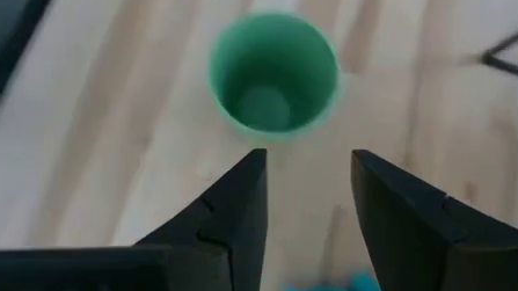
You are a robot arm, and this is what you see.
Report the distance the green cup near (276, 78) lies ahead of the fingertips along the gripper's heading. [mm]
238 mm

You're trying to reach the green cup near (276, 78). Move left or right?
left

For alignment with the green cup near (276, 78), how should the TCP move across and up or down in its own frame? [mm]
17 mm left; 48 mm down

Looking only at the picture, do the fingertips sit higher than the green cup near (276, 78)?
no

